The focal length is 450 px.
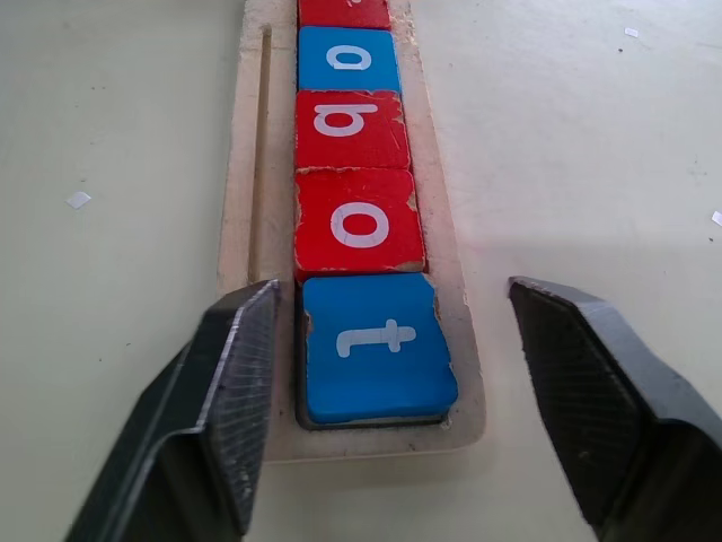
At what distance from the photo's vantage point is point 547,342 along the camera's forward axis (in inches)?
3.36

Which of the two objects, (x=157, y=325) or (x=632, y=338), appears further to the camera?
(x=157, y=325)

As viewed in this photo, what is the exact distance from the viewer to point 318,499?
0.085 meters

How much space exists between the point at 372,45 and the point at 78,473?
0.138 meters

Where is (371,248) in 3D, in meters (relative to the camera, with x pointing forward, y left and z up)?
(0.103, -0.004, 0.005)

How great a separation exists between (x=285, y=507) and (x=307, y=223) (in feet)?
0.198

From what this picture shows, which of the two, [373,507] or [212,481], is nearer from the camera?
[212,481]

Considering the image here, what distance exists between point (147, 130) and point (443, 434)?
0.383 feet

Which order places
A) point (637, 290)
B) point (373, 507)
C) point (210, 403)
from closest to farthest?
1. point (210, 403)
2. point (373, 507)
3. point (637, 290)

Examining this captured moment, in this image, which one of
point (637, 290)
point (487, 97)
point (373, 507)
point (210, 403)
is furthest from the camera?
point (487, 97)

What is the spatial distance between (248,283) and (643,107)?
0.469 feet

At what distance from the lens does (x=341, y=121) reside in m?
0.123

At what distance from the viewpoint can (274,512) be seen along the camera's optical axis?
8.3 cm

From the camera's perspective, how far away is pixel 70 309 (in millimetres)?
103

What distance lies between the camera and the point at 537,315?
3.53 inches

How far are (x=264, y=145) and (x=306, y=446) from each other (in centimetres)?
8.1

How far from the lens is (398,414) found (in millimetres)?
88

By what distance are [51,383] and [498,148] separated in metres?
0.132

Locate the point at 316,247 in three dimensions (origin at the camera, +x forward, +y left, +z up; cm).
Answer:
(10.3, 0.9, 0.5)

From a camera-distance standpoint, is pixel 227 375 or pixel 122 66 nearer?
pixel 227 375

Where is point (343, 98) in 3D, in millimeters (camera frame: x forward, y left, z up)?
(128, 4, 49)

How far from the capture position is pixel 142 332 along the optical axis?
101 millimetres

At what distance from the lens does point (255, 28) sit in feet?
0.497
